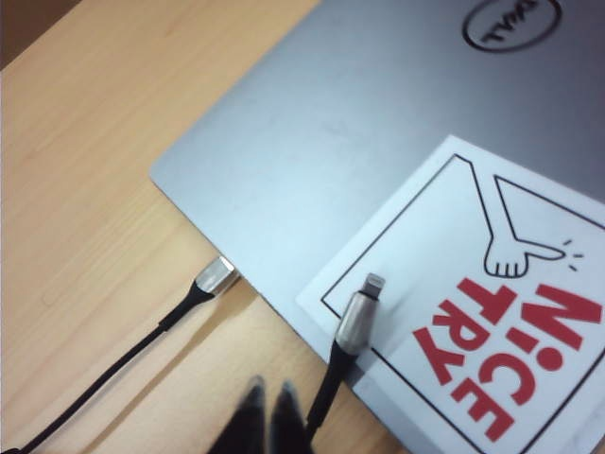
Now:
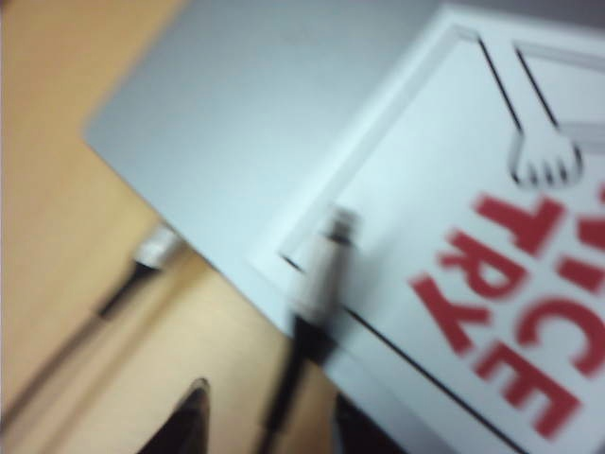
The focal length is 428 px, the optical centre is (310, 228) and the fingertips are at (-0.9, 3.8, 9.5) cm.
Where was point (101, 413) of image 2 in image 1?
[155, 406]
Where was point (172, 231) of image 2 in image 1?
[227, 266]
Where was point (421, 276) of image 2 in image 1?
[421, 329]
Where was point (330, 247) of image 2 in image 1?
[366, 302]
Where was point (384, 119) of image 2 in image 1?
[401, 211]
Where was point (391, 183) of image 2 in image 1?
[404, 259]
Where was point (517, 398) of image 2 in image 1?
[477, 416]
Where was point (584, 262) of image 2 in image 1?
[524, 332]
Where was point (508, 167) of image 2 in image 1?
[482, 262]
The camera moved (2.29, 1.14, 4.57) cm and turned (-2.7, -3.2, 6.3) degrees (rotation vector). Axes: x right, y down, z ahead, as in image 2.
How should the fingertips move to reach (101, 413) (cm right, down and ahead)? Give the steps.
In image 1: (155, 406)
Lens distortion: small
Without the rotation = (155, 406) rotated by (2.7, 3.2, -6.3) degrees = (203, 394)
Parallax in x = 203 - 101 = 102 px
Pixels from centre = 203 - 310 = -107 px
Depth = (focal length * move right - pixels from centre * move ahead) / parallax = (428 * 2.29 - (-107) * 4.57) / 102 = (980.12 - (-488.99)) / 102 = 1469.11 / 102 = 14.4 cm
Right of the camera = (x - centre x) * depth / focal length = (101 - 310) * 14.4 / 428 = -7.0 cm
Down from the camera = (y - centre y) * depth / focal length = (413 - 228) * 14.4 / 428 = 6.2 cm
Offset = (right, down, depth) - fingertips = (-7.0, 6.2, 14.4) - (-0.9, 3.8, 9.5) = (-6.1, 2.4, 4.9) cm
If I closed now, would that point be between the fingertips? no
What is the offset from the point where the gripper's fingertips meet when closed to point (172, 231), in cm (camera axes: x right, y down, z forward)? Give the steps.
In image 1: (227, 266)
Lens distortion: small
Without the rotation = (227, 266) rotated by (2.7, 3.2, -6.3) degrees = (255, 253)
Parallax in x = 255 - 172 = 83 px
Pixels from centre = 255 - 310 = -55 px
Depth = (focal length * move right - pixels from centre * move ahead) / parallax = (428 * 2.29 - (-55) * 4.57) / 83 = (980.12 - (-251.35)) / 83 = 1231.47 / 83 = 14.8 cm
Right of the camera = (x - centre x) * depth / focal length = (172 - 310) * 14.8 / 428 = -4.8 cm
Down from the camera = (y - centre y) * depth / focal length = (231 - 228) * 14.8 / 428 = 0.1 cm
Offset = (right, down, depth) - fingertips = (-4.8, 0.1, 14.8) - (-0.9, 3.8, 9.5) = (-3.9, -3.7, 5.3) cm
If I closed now, would that point be between the fingertips? no
